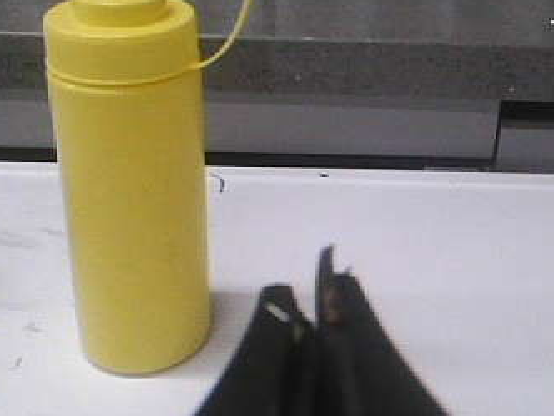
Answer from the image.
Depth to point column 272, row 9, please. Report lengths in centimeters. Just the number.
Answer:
58.2
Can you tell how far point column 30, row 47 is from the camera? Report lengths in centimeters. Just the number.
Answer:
52.2
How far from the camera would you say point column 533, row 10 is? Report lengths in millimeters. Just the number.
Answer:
583
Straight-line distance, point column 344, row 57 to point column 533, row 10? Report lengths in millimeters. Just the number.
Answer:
159
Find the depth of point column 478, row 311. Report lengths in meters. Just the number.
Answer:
0.431
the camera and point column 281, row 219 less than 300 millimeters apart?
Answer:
no
